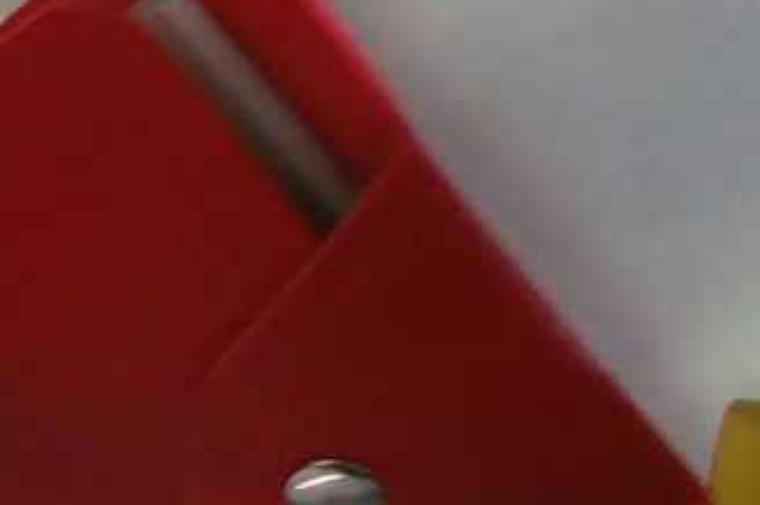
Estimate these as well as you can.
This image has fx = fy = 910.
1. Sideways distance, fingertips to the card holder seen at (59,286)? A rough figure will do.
left by 1 inch
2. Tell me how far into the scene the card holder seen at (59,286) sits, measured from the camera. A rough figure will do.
4 inches
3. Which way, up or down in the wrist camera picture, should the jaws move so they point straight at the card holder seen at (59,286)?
up
